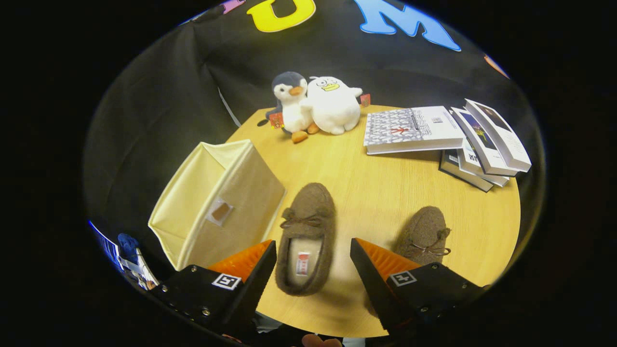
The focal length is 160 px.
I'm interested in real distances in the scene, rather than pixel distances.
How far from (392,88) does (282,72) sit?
17.62 inches

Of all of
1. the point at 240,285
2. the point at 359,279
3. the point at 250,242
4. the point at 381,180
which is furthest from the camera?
the point at 381,180

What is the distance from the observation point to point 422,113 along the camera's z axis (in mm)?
310

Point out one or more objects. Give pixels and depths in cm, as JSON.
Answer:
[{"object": "box", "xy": [217, 202], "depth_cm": 18.4}]

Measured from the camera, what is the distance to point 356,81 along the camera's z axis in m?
0.44

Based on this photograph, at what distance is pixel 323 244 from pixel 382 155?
28.3 cm

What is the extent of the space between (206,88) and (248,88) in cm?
32.7

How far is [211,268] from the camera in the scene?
2.94 inches

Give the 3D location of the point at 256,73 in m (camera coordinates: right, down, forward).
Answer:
(-0.273, -0.583, 0.549)

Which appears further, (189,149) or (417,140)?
(189,149)

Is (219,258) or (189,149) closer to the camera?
(219,258)

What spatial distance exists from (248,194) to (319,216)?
0.397ft

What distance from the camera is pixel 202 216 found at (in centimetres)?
16.2

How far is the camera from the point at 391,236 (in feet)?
0.79

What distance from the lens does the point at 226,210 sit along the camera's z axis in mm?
201

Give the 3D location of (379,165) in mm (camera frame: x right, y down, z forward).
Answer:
(153, -40, 346)

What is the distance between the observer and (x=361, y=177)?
0.34 meters

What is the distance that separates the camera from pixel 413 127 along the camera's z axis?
11.71 inches
